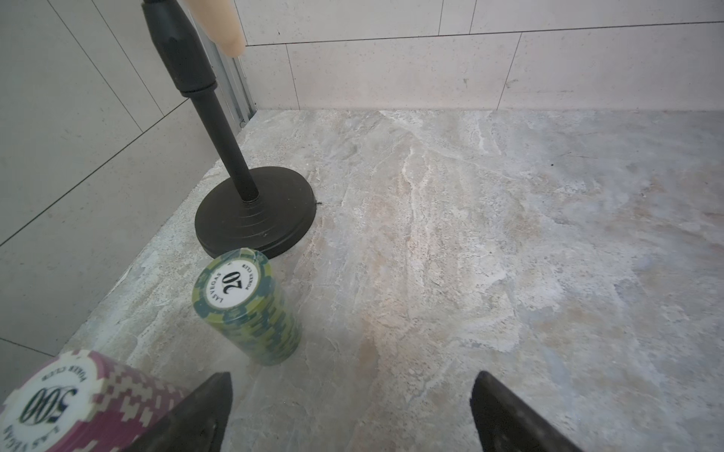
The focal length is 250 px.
Of the point at x=158, y=197 and the point at x=189, y=261, the one nearer the lens is the point at x=189, y=261.
When the point at x=550, y=174 and the point at x=151, y=135 are compared by distance to the camera, the closer is the point at x=550, y=174.
The depth of the point at x=549, y=106 is 0.332 m.
The stand at x=254, y=211 is at a depth of 0.228 m.
The camera is separated from the point at x=307, y=271 by 0.199 m.
The distance between the camera and the point at x=436, y=233 comes out to 0.213 m.
